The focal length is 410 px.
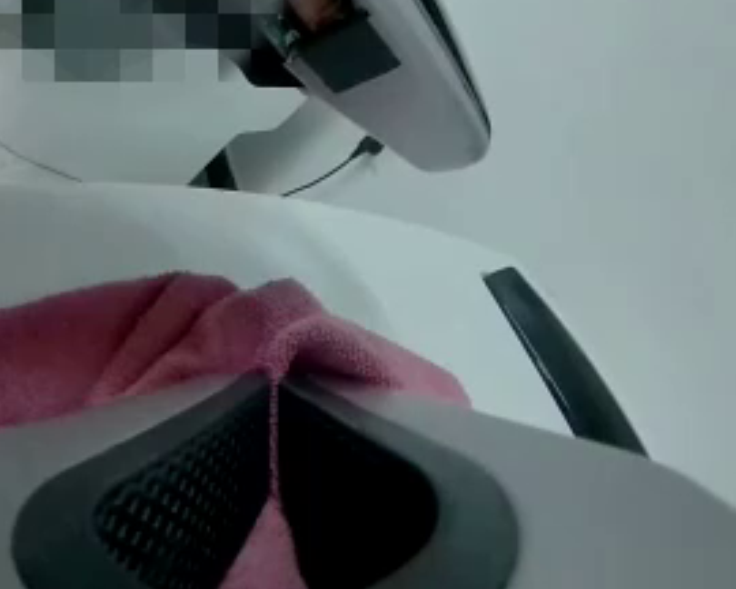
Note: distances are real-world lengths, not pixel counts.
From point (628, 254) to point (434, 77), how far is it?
0.49 meters

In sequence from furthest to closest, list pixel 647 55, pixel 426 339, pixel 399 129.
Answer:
pixel 647 55
pixel 426 339
pixel 399 129

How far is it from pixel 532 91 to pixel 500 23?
151 millimetres

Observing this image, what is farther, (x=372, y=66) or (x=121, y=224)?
(x=121, y=224)

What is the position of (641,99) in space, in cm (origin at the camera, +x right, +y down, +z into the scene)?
(37.6, -22.7, 47.3)

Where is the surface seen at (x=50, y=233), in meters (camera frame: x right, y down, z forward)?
(-0.102, -0.014, 0.109)

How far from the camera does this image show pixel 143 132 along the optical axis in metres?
0.61

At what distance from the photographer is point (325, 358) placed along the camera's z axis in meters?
0.12

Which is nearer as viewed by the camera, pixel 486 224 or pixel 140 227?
pixel 140 227

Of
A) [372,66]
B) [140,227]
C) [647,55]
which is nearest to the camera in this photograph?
[372,66]

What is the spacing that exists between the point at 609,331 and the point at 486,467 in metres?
0.49

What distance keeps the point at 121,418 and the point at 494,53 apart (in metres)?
0.71

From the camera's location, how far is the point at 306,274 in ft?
0.64

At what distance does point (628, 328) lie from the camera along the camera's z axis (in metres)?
0.47

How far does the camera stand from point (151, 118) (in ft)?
1.95

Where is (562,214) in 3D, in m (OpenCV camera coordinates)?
(0.259, -0.094, 0.533)

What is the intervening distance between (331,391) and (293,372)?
0.01 m

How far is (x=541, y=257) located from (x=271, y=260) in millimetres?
454

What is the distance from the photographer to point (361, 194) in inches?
28.28

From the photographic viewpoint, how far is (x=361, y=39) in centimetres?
8.2

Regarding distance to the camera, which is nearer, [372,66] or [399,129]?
[372,66]

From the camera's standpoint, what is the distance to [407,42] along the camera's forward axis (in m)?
0.08

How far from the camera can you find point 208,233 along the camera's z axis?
0.16 meters
